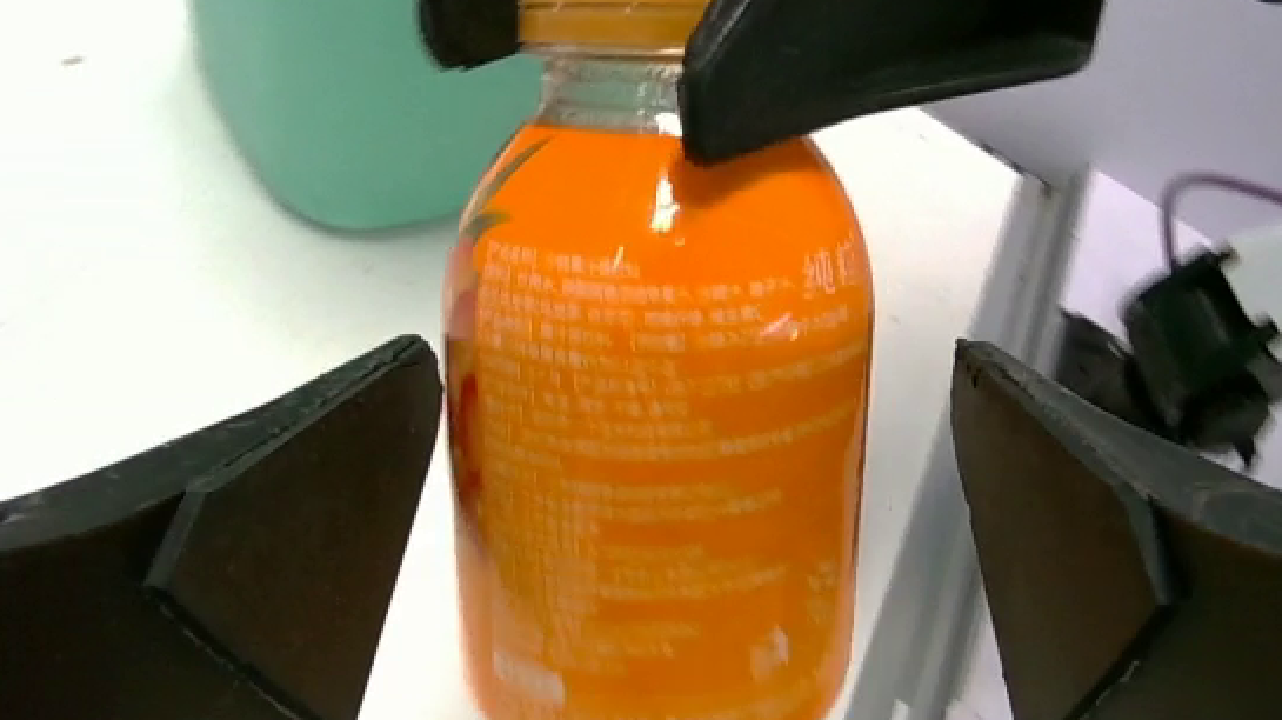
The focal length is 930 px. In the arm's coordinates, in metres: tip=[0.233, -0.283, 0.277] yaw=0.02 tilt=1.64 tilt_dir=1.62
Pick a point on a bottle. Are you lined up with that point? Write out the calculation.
Bottle: pixel (659, 316)
Spot straight below the gripper: (690, 359)
Offset right in the image ≈ -0.014 m
Offset up in the image ≈ -0.021 m, ignoring height (the point only appears above the landing spot because of the viewpoint)
Image right, in the arm's axes = (cos(yaw), sin(yaw)) = (cos(0.02), sin(0.02)) = (1.000, 0.020)
Image up, in the arm's axes = (-sin(yaw), cos(yaw)) = (-0.020, 1.000)
Move = offset right × image right + offset up × image up = -0.014 × (1.000, 0.020) + (-0.021) × (-0.020, 1.000) = (-0.014, -0.021) m
Goal = tip + move = (0.233, -0.283) + (-0.014, -0.021) = (0.219, -0.304) m
Length of the move = √((-0.014)² + (-0.021)²) = 0.025 m
Lined up (within 0.02 m)? 0.025 ≥ 0.02, so no
